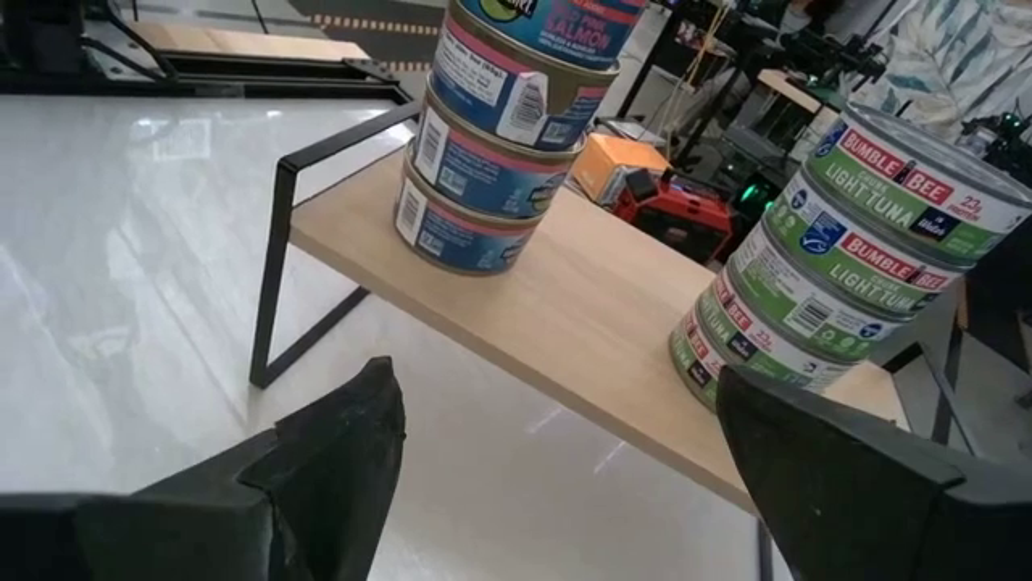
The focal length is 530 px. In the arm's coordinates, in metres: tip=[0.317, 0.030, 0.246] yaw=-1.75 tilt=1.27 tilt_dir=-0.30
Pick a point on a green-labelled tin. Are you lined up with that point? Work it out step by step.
Green-labelled tin: pixel (894, 276)
Going straight down, the gripper lands: below the image
Offset right in the image: about 0.161 m
Offset up in the image: about 0.105 m
Image right, in the arm's axes = (cos(yaw), sin(yaw)) = (cos(-1.75), sin(-1.75)) = (-0.178, -0.984)
Image up, in the arm's axes = (-sin(yaw), cos(yaw)) = (0.984, -0.178)
Move = offset right * image right + offset up * image up = 0.161 * (-0.178, -0.984) + 0.105 * (0.984, -0.178) = (0.075, -0.177) m
New position = tip + move = (0.317, 0.030) + (0.075, -0.177) = (0.392, -0.147) m
Distance to move = sqrt(0.075^2 + (-0.177)^2) = 0.192 m
Lined up (within 0.02 m)? 0.192 >= 0.02, so no
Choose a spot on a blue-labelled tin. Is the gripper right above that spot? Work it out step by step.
Blue-labelled tin: pixel (521, 94)
Going straight down, the gripper lands: below the image
Offset right in the image: about -0.012 m
Offset up in the image: about 0.153 m
Image right, in the arm's axes = (cos(yaw), sin(yaw)) = (cos(-1.75), sin(-1.75)) = (-0.178, -0.984)
Image up, in the arm's axes = (-sin(yaw), cos(yaw)) = (0.984, -0.178)
Move = offset right * image right + offset up * image up = -0.012 * (-0.178, -0.984) + 0.153 * (0.984, -0.178) = (0.153, -0.015) m
New position = tip + move = (0.317, 0.030) + (0.153, -0.015) = (0.470, 0.015) m
Distance to move = sqrt(0.153^2 + (-0.015)^2) = 0.154 m
Lined up (within 0.02 m)? 0.154 >= 0.02, so no
